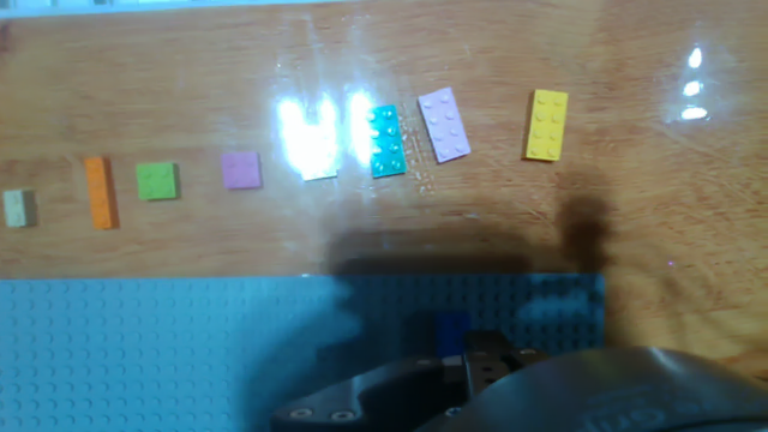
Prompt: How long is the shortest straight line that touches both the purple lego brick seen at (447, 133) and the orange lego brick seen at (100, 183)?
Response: 5.6 inches

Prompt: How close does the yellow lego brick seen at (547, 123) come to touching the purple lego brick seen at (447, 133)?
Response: 1.1 inches

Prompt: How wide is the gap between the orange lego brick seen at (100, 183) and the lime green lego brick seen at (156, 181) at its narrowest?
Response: 0.5 inches

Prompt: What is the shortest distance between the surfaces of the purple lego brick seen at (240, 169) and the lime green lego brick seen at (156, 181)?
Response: 0.8 inches

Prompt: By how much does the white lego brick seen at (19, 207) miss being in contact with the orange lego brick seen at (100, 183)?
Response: 1.1 inches

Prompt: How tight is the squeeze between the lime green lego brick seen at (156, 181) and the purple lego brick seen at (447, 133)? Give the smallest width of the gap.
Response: 4.5 inches

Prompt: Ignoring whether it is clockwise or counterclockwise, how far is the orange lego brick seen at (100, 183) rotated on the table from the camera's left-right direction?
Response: 85 degrees

